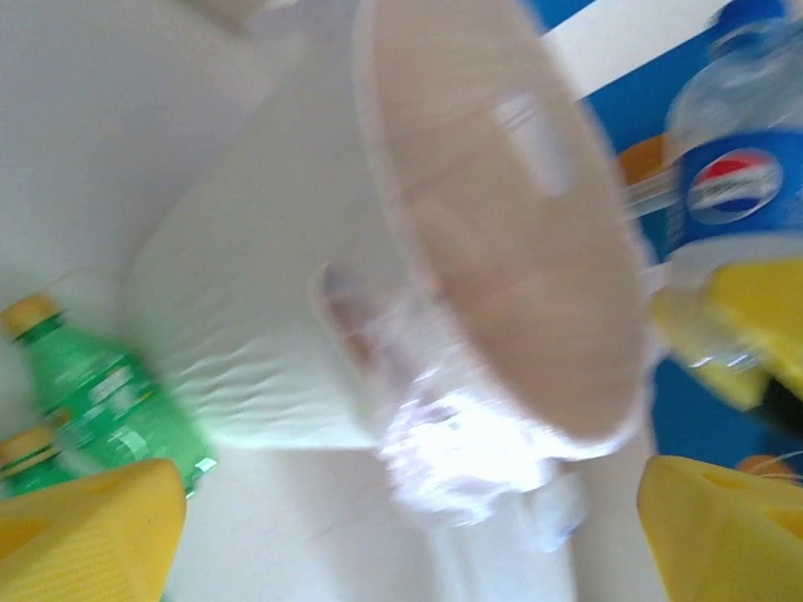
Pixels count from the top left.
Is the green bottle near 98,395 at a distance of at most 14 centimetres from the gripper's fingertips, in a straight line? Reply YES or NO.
NO.

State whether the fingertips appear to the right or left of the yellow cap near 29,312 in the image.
right

